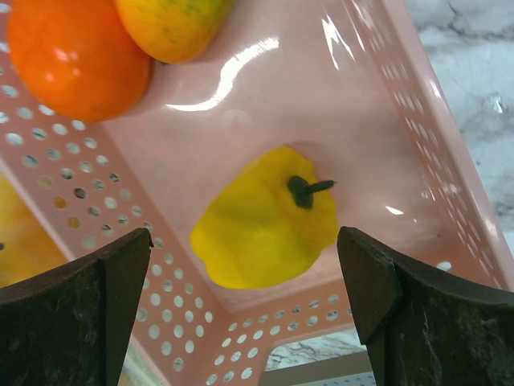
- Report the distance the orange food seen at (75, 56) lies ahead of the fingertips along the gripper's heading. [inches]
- About 3.4 inches, forward only.
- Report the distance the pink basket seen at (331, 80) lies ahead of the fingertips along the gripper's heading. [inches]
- About 3.7 inches, forward only.
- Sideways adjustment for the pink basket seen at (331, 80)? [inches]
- 2.1 inches to the right, approximately.
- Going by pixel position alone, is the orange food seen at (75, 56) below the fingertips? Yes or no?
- No.
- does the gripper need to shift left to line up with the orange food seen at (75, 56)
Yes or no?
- yes
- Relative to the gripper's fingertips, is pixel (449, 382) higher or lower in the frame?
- Pixel (449, 382) is lower in the frame.
